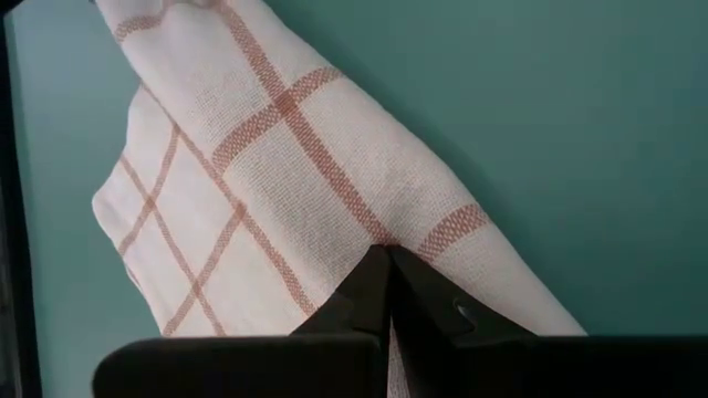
* **viewer distance to point [497, 136]:** 98 mm
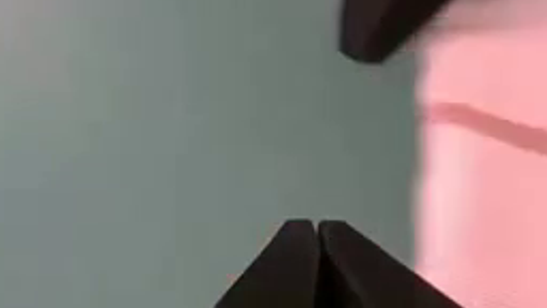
* **viewer distance to point [445, 140]:** 179 mm
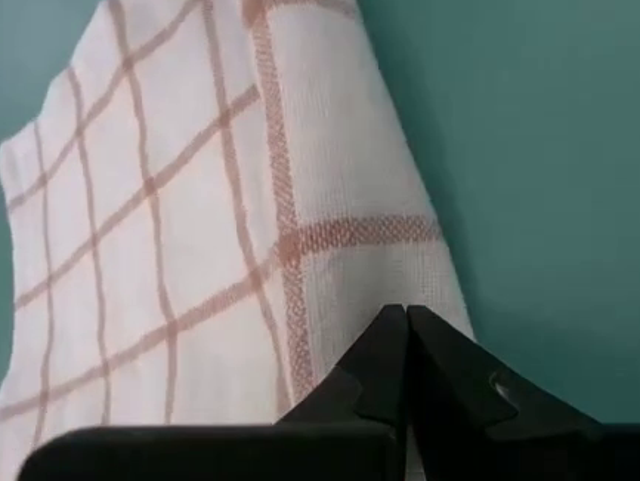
* **viewer distance to point [424, 85]:** 140 mm
